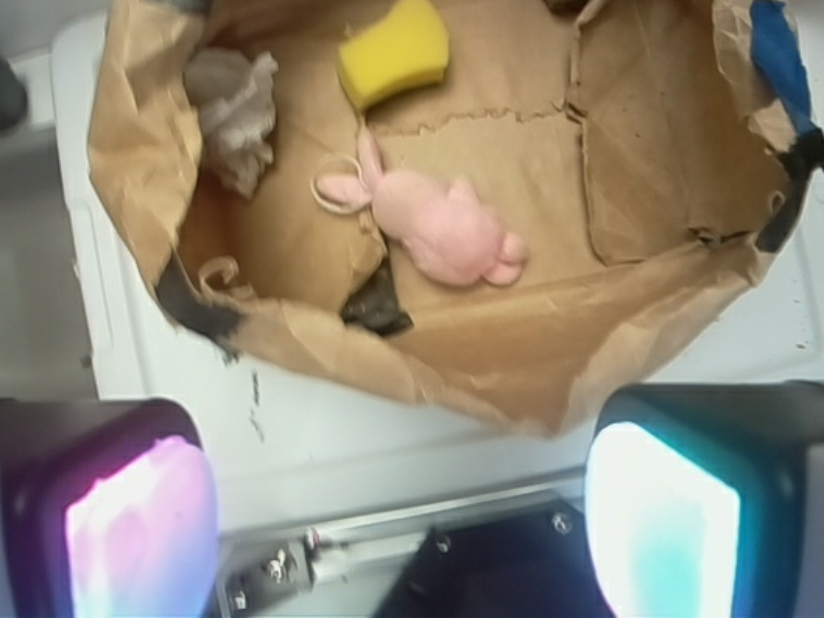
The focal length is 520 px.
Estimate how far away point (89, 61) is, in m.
0.283
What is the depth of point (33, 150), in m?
0.294
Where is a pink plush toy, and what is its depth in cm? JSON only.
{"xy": [452, 235], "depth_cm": 22.7}
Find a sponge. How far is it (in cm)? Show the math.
Pixel: (397, 56)
Edge pixels: (349, 98), (440, 20)
Size in the image = sqrt((440 - 349)**2 + (98 - 20)**2) = 120 px
Physical size ~ 5.7 cm
Depth = focal length * physical size / size in the image = 520 * 5.7 / 120 = 24.7 cm
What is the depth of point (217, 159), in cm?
23.7
